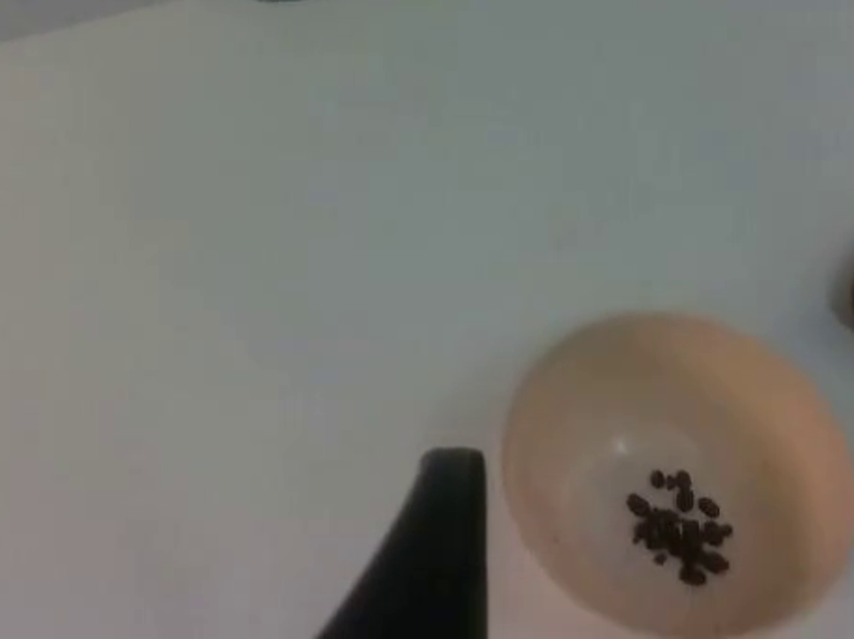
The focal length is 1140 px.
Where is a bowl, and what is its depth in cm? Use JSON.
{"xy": [647, 395], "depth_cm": 53.0}
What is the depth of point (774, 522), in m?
0.51
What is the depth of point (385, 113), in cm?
65.7
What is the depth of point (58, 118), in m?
0.64
